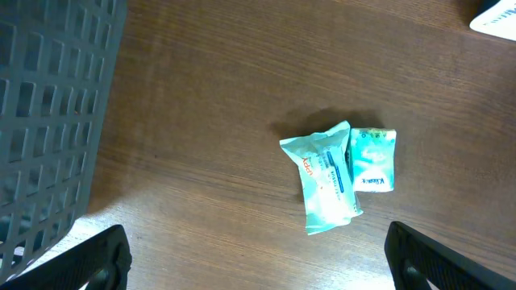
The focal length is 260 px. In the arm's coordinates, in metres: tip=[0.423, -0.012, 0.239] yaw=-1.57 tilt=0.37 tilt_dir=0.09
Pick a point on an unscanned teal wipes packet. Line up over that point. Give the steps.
Unscanned teal wipes packet: at (316, 150)
Where the gripper would land: (264, 154)
Gap right in the image ≈ 0.062 m
Gap up in the image ≈ 0.011 m
Image right, in the arm's axes = (cos(yaw), sin(yaw)) = (cos(-1.57), sin(-1.57)) = (0.001, -1.000)
Image up, in the arm's axes = (-sin(yaw), cos(yaw)) = (1.000, 0.001)
Move = gap right × image right + gap up × image up = 0.062 × (0.001, -1.000) + 0.011 × (1.000, 0.001) = (0.011, -0.062) m
Target = tip + move = (0.423, -0.012) + (0.011, -0.062) = (0.434, -0.074) m
Length of the move = √(0.011² + (-0.062)²) = 0.063 m
Already lined up (within 0.02 m)? 0.063 ≥ 0.02, so no
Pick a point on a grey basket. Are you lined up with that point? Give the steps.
Grey basket: at (60, 33)
Where the gripper would land: (264, 154)
Gap right in the image ≈ -0.174 m
Gap up in the image ≈ 0.116 m
Image right, in the arm's axes = (cos(yaw), sin(yaw)) = (cos(-1.57), sin(-1.57)) = (0.001, -1.000)
Image up, in the arm's axes = (-sin(yaw), cos(yaw)) = (1.000, 0.001)
Move = gap right × image right + gap up × image up = -0.174 × (0.001, -1.000) + 0.116 × (1.000, 0.001) = (0.116, 0.174) m
Target = tip + move = (0.423, -0.012) + (0.116, 0.174) = (0.539, 0.162) m
Length of the move = √(0.116² + 0.174²) = 0.209 m
Lined up (within 0.02 m)? 0.209 ≥ 0.02, so no
